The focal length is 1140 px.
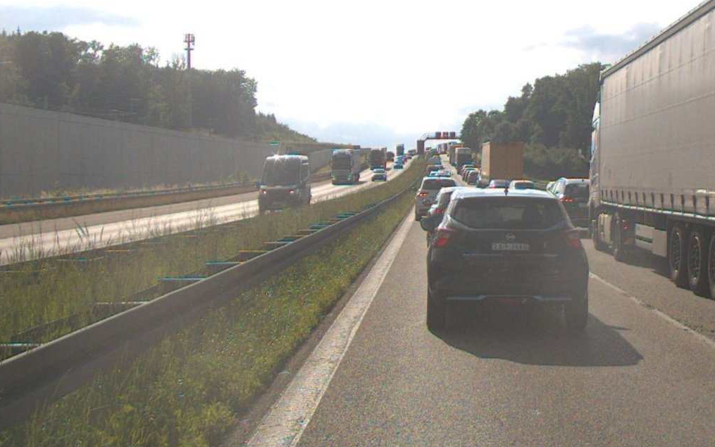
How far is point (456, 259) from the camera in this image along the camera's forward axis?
1170 centimetres

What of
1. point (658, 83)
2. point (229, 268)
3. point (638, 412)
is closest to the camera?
point (638, 412)

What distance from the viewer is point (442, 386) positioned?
875 centimetres

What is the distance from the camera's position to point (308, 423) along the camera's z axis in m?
7.47

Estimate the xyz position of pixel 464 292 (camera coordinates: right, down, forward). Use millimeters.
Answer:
(1106, 678, 11727)

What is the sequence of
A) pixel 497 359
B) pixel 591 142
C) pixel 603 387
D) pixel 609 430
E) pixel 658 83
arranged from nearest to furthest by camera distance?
pixel 609 430 → pixel 603 387 → pixel 497 359 → pixel 658 83 → pixel 591 142

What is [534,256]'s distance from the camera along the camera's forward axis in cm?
1168

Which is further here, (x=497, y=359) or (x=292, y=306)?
(x=292, y=306)

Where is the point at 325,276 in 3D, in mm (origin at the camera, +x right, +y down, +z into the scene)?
(-443, 710, 16136)

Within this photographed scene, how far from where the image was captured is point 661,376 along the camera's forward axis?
905 cm

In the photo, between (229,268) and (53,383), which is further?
(229,268)

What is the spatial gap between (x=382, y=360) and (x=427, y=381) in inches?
40.8

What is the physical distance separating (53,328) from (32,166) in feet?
224

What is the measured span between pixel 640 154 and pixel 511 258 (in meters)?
9.61

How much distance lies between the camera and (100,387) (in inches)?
258

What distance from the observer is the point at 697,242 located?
16.2 m

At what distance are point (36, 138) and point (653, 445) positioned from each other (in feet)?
229

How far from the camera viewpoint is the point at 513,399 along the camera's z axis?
817 cm

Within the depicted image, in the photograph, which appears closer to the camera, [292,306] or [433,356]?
[433,356]

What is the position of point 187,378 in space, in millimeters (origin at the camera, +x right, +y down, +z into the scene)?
(-1045, 910, 7237)

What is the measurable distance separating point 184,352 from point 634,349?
186 inches

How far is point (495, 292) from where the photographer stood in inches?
457

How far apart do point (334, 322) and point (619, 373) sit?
4326 mm
